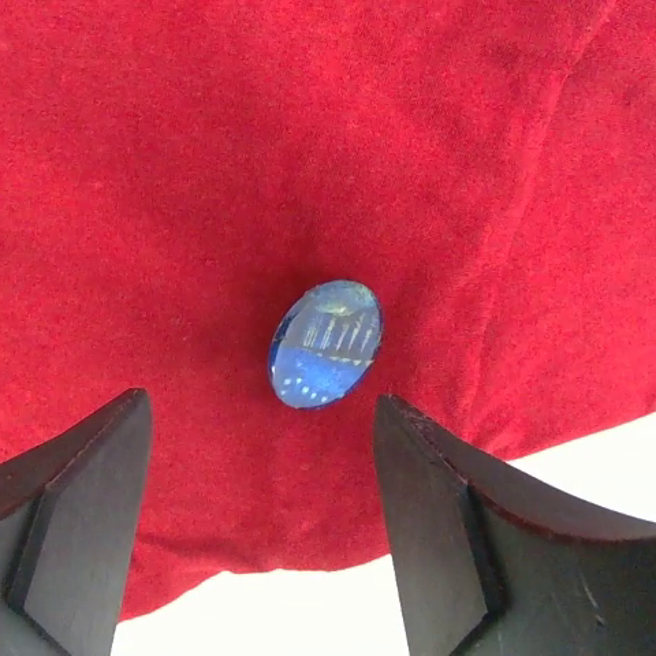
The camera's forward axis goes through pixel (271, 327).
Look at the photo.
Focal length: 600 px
### camera frame (x right, y up, z backward): where is the small blue oval disc relative to the fingertip point, in meters?
(0.019, 0.014, -0.031)

